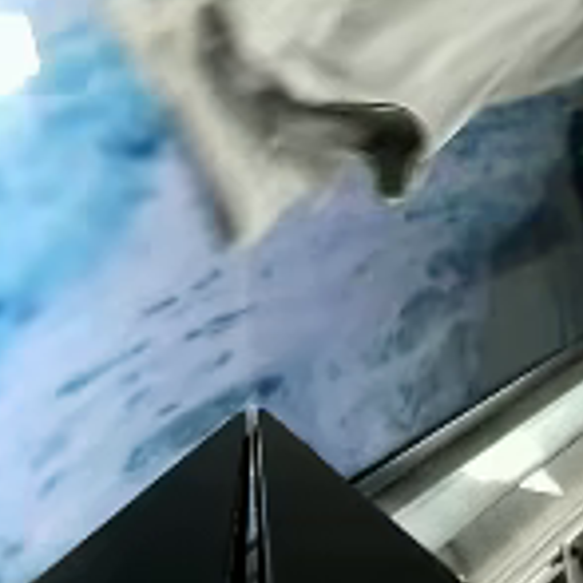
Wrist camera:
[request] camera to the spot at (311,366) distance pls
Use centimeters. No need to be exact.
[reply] Roughly 58 cm
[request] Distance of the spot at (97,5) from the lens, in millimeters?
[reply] Roughly 472 mm
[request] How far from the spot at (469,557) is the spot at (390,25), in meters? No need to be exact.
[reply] Roughly 0.37 m
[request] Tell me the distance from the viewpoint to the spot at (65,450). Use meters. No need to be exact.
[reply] Roughly 0.45 m
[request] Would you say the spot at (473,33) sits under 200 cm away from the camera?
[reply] Yep
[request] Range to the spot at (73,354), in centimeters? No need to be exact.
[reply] Roughly 46 cm
